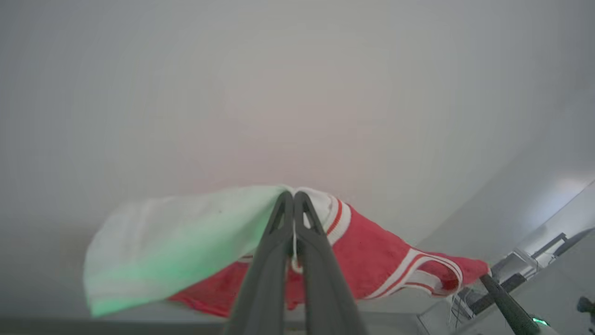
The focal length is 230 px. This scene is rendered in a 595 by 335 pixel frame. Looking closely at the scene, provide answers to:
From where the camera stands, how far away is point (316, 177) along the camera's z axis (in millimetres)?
350

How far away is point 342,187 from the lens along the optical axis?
0.38 m

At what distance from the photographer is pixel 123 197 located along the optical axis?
268mm

